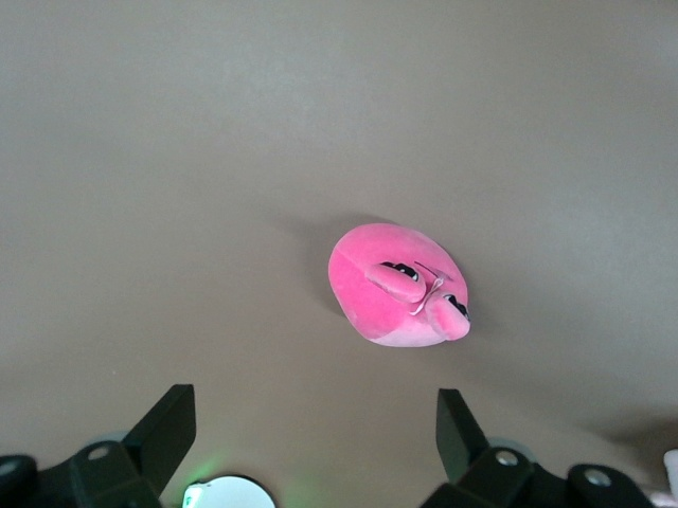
Input: Compute the depth of pixel <230, 103> in camera coordinates. Measure in cm.
Output: Maybe 57.5 cm.
Input: What's the range from the camera to pixel <138, 111>, in cm?
Output: Approximately 59.0 cm.
Input: Tell me the distance from the camera to pixel <297, 191>. Measure in cm.
Output: 58.9 cm, roughly.
Input: How far does the camera sit from pixel <162, 203>, in cm?
Output: Close to 61.4 cm.
